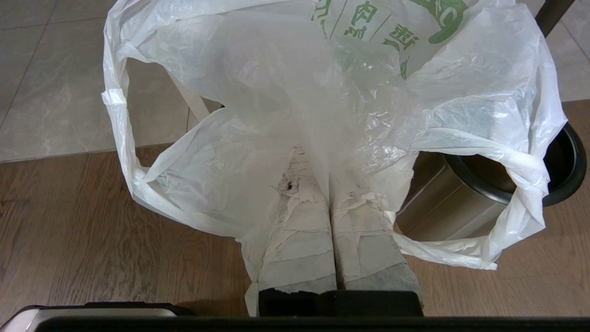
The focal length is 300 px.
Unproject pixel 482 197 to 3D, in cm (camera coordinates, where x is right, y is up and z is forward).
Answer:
(29.2, -4.9, 45.5)

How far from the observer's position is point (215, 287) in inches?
26.65

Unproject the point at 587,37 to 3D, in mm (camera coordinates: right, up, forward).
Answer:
(1040, 457, 1036)

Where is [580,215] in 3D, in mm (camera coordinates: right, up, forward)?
(703, -121, 714)

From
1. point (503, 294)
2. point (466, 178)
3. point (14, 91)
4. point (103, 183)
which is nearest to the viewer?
point (466, 178)

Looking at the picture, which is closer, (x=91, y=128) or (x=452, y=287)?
(x=452, y=287)

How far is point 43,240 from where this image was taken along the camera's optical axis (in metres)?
0.75

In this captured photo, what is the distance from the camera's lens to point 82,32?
110.6 centimetres

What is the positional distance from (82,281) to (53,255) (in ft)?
0.38

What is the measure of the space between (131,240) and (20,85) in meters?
0.75

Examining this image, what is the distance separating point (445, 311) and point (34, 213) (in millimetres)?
1049

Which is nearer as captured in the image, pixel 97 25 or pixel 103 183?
pixel 103 183

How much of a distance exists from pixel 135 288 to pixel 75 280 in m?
0.16

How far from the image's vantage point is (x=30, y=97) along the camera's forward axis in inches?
38.39

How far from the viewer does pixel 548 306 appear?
0.62 m

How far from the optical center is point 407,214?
661mm

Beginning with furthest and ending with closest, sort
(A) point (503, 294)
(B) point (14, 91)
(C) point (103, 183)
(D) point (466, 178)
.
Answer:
(B) point (14, 91) → (C) point (103, 183) → (A) point (503, 294) → (D) point (466, 178)

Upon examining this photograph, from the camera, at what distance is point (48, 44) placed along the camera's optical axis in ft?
3.58

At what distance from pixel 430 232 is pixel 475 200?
178 mm

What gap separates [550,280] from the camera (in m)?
0.65

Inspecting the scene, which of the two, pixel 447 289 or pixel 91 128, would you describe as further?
pixel 91 128

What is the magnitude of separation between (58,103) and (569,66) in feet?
5.55

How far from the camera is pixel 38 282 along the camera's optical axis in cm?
70.7
